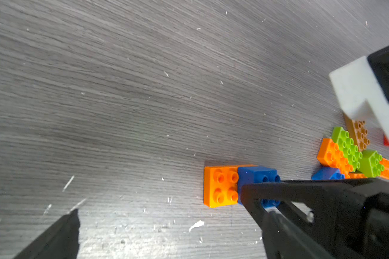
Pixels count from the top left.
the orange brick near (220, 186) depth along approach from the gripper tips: 7.0 centimetres
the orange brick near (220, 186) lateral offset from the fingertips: right 4.9 centimetres
